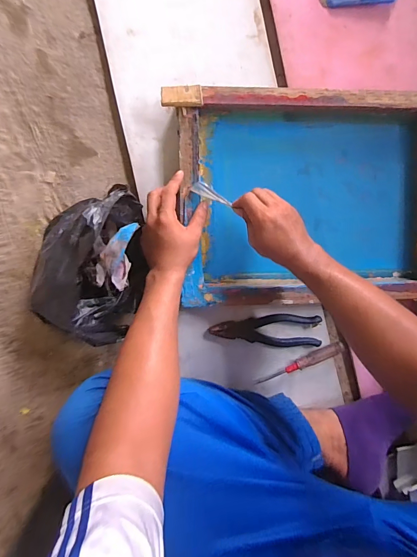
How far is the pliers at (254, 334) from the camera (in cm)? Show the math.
Opposite edges: (210, 326), (316, 326)
Physical span across the line of sight: about 19.0 cm
Span in the image = 316 - 210 = 106 px
Focal length: about 340 px
Depth = focal length * physical span / span in the image = 340 * 19.0 / 106 = 60.9 cm
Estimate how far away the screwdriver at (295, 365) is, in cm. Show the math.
Opposite edges: (256, 381), (343, 346)
Physical span across the line of sight: about 16.7 cm
Span in the image = sqrt((343 - 256)^2 + (381 - 346)^2) = 94 px
Depth = focal length * physical span / span in the image = 340 * 16.7 / 94 = 60.4 cm
